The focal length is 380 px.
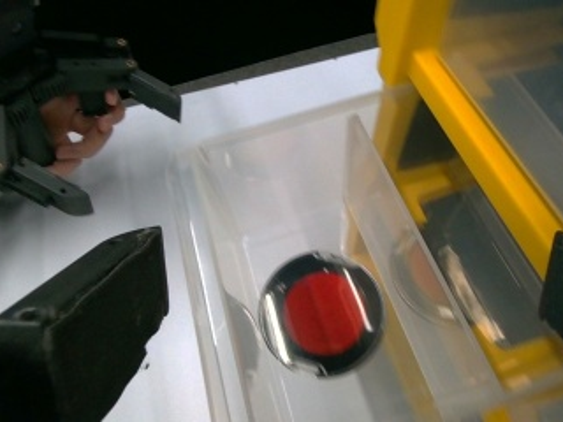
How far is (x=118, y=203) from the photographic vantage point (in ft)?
1.237

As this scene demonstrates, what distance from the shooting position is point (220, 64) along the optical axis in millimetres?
1292

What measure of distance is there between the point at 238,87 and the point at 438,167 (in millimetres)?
291

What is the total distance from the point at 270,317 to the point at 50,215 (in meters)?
0.284

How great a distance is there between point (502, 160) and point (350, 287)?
96mm

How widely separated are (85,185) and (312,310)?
0.299m

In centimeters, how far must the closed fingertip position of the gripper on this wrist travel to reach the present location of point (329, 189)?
9.9

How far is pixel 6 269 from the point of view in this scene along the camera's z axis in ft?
1.147

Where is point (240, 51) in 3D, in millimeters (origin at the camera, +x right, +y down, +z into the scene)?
(-133, -524, 1270)

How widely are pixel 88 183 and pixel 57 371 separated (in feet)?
1.215

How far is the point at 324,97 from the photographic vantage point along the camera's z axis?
0.433 metres

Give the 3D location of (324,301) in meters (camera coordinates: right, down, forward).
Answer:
(0.022, 0.045, 0.187)

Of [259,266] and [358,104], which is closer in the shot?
[358,104]

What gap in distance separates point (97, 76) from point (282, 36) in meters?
1.111

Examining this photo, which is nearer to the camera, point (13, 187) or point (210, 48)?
point (13, 187)

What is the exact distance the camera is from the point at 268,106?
0.430 meters

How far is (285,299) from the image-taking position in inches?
7.49

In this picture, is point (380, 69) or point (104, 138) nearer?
point (380, 69)

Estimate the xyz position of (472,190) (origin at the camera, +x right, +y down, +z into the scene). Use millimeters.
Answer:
(110, -12, 210)

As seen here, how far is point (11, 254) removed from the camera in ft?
1.171

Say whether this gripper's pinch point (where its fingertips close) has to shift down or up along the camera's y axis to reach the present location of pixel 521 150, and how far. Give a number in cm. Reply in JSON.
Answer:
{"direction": "up", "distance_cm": 2.6}

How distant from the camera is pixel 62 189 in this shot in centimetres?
22.1

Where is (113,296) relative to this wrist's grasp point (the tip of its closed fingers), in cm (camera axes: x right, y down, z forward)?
(-4.8, 0.9, -4.0)

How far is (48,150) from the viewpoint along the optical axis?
0.282 m

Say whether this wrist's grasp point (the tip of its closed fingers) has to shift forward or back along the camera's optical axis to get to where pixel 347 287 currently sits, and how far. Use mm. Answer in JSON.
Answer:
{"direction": "forward", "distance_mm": 78}

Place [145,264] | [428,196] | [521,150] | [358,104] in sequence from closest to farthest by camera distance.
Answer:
1. [145,264]
2. [521,150]
3. [358,104]
4. [428,196]

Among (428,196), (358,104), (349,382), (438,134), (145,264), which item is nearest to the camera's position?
(145,264)
